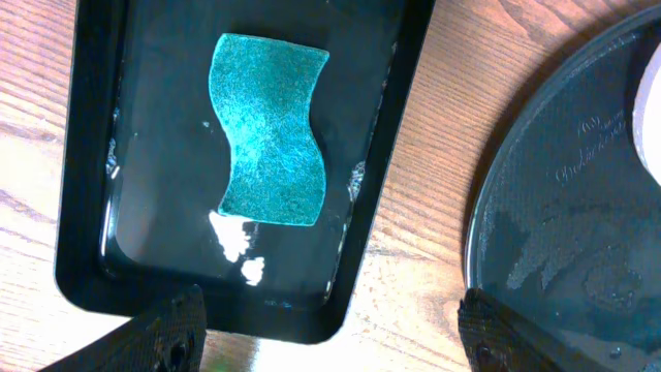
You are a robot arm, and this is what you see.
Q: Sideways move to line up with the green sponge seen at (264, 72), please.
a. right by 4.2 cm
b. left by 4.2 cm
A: b. left by 4.2 cm
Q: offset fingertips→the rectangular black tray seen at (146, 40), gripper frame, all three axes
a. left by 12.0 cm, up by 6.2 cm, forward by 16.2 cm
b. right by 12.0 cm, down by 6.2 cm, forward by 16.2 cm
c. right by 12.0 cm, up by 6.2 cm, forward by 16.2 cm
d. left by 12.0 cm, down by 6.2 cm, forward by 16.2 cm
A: a. left by 12.0 cm, up by 6.2 cm, forward by 16.2 cm
